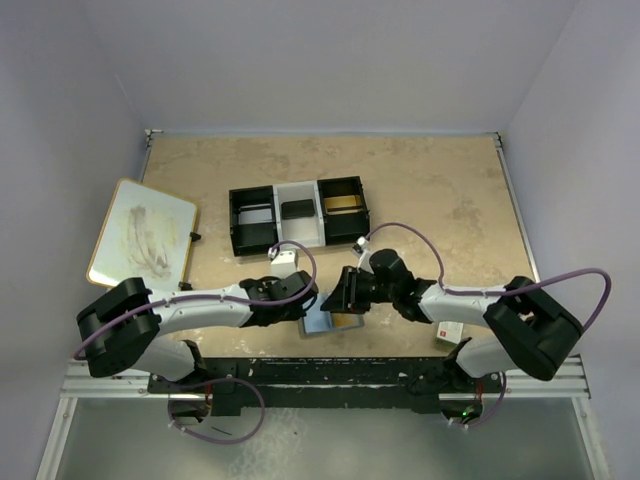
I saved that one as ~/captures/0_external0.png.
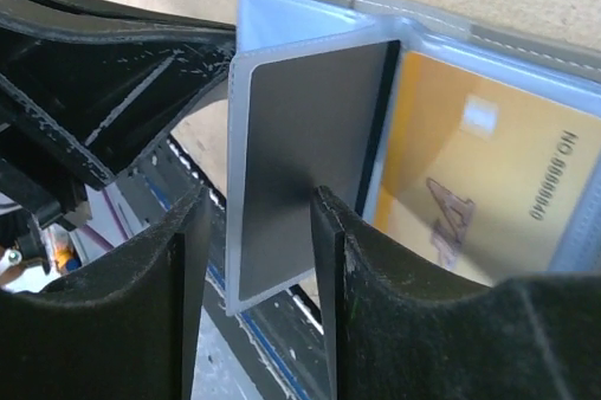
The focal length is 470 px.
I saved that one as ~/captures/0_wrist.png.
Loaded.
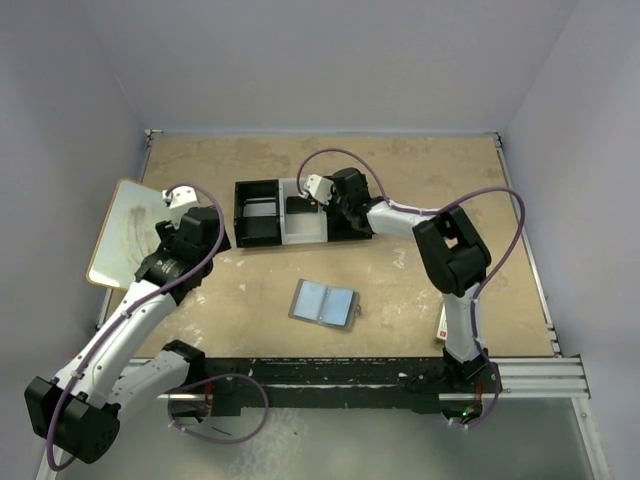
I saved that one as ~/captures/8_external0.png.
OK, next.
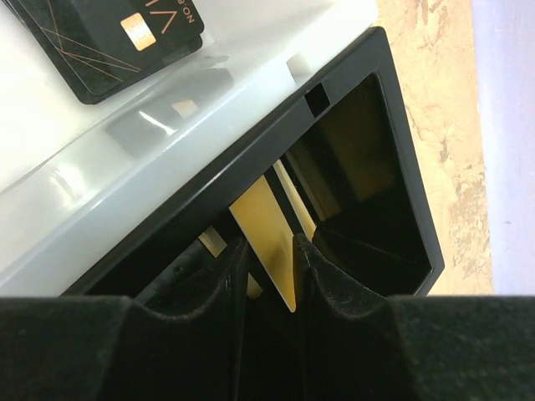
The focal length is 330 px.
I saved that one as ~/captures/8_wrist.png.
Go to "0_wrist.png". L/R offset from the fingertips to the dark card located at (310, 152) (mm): right 15
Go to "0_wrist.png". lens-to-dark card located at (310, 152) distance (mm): 140
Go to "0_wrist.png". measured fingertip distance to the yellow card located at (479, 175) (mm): 65
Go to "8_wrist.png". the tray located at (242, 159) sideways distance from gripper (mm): left 6
